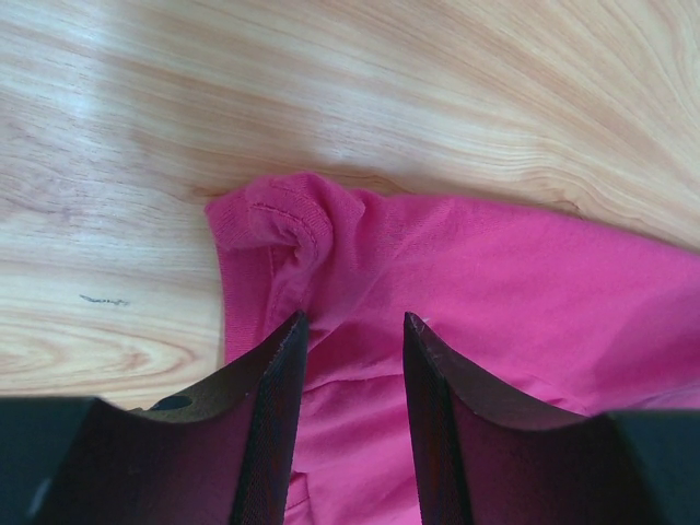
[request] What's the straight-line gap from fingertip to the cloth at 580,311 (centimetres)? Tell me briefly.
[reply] About 12.3 centimeters from the cloth at 580,311.
